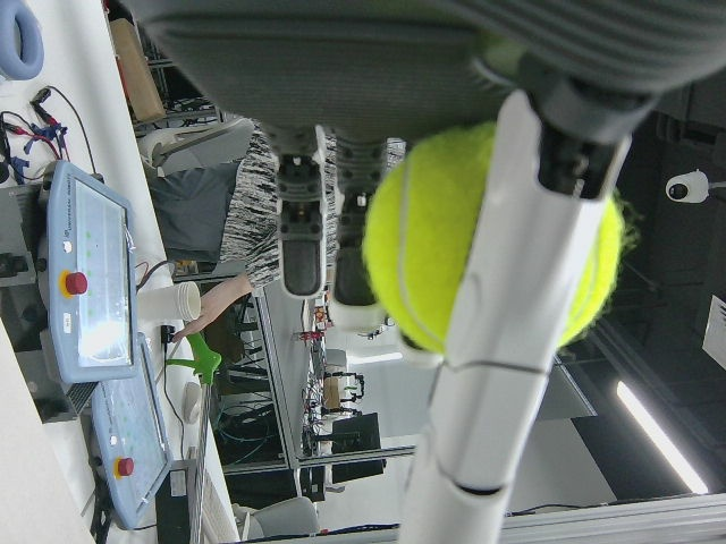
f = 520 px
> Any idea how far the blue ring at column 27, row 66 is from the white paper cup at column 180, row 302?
49.0 centimetres
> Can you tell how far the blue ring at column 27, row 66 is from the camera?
69.8 centimetres
